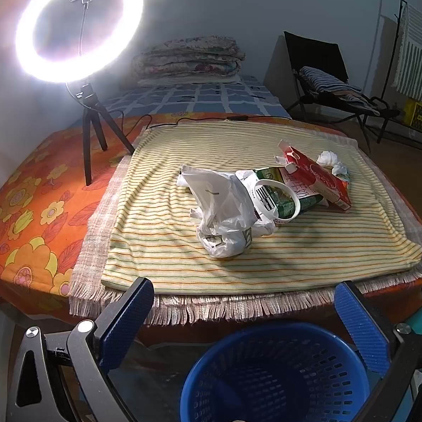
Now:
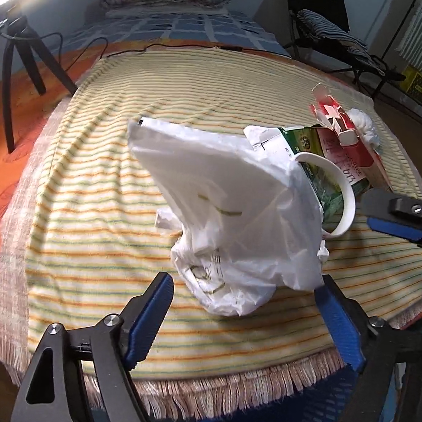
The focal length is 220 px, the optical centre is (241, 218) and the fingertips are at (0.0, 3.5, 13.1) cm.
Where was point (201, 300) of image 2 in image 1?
[209, 250]
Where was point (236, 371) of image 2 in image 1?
[226, 293]
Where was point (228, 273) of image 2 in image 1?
[220, 228]
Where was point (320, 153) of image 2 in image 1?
[279, 180]
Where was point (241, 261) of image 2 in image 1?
[224, 220]
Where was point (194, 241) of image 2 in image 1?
[206, 217]
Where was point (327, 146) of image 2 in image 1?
[287, 177]
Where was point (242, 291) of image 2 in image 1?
[227, 238]
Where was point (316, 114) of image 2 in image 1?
[278, 159]
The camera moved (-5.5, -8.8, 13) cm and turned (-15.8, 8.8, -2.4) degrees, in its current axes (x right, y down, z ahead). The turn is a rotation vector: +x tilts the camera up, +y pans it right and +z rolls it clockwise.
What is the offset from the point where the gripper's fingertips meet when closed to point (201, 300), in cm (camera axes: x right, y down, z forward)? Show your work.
Match in image 1: (209, 250)
Lens distortion: small
With the camera's turn undone = (209, 250) rotated by (15.8, -8.8, 2.4) degrees = (173, 187)
Shift in y = 187 - 300 = -113 px
Pixels from centre = 187 - 218 = -31 px
Depth = (focal length * move down - pixels from centre * move ahead) / shift = (220 * (-8.8) - (-31) * 13) / (-113) = (-1936 - (-403)) / (-113) = -1533 / (-113) = 13.6 cm
Right of the camera ≈ -2.6 cm
Down from the camera ≈ 5.4 cm
From the fingertips = (right, down, depth) - fingertips = (-2.6, 5.4, 13.6) - (0.0, 3.5, 13.1) = (-2.6, 1.9, 0.5) cm
Would closing now pinch that exact spot? no
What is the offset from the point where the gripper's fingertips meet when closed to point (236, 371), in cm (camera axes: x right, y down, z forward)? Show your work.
Match in image 1: (226, 293)
Lens distortion: too large to triangulate
Estimated depth ≈ 12.2 cm
Right of the camera ≈ -0.3 cm
Down from the camera ≈ 10.3 cm
From the fingertips = (right, down, depth) - fingertips = (-0.3, 10.3, 12.2) - (0.0, 3.5, 13.1) = (-0.3, 6.8, -0.9) cm
Would closing now pinch that exact spot? no
